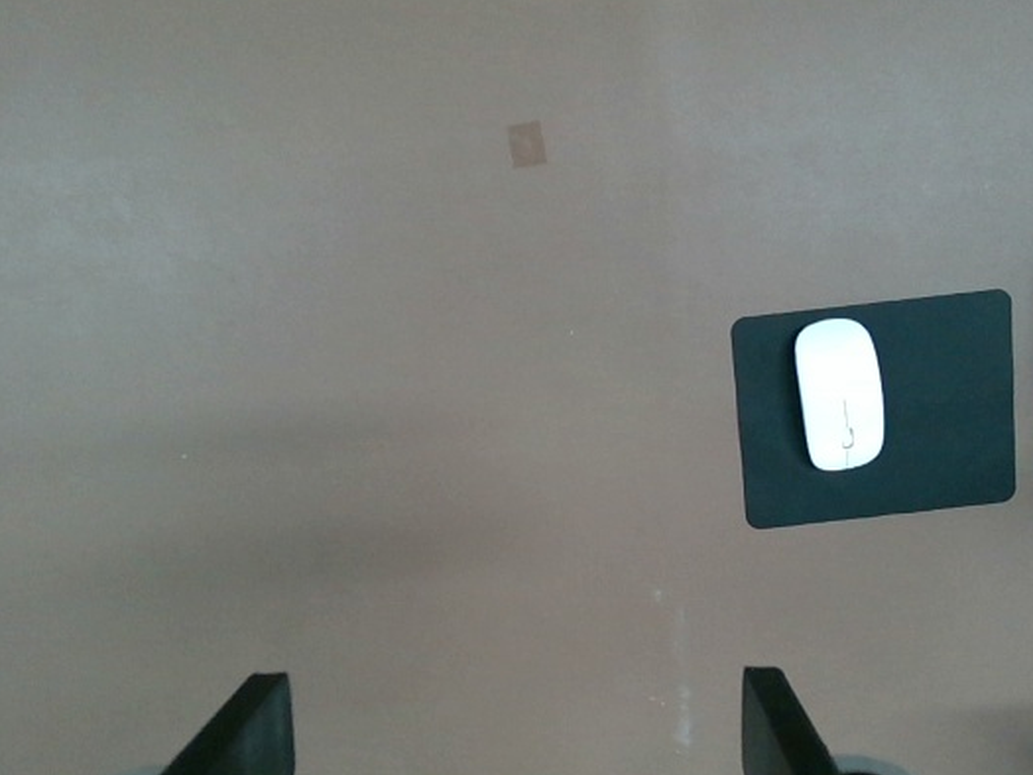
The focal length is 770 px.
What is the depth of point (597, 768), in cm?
62.1
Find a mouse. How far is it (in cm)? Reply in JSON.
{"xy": [839, 394], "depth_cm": 55.0}
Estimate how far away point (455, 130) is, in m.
0.54
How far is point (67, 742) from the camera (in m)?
0.62
